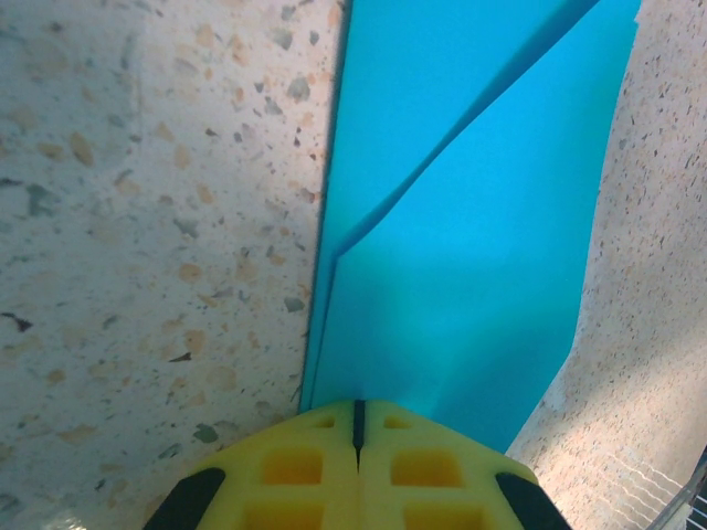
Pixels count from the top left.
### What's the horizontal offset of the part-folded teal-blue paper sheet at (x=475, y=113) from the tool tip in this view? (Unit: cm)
Right: 2.3 cm

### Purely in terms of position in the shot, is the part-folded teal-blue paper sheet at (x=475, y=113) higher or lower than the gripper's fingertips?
Higher

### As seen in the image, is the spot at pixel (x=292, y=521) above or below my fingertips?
Below

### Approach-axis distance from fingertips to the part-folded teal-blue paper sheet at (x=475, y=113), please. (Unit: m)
0.022 m

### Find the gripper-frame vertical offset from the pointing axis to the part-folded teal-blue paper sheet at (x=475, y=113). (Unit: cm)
Up: 6.1 cm

